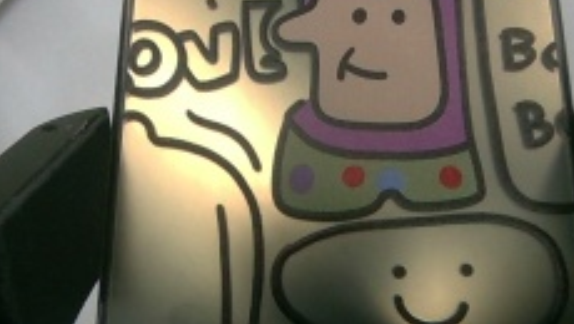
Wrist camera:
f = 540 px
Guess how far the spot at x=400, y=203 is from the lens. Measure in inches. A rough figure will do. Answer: 3 in
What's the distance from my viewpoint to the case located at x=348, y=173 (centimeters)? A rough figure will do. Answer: 8 cm
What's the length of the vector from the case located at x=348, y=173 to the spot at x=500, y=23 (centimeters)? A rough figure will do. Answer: 3 cm
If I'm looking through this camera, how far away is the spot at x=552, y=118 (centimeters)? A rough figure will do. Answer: 8 cm
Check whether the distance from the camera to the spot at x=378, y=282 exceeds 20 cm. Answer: no
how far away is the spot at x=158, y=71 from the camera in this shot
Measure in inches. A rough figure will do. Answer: 3 in
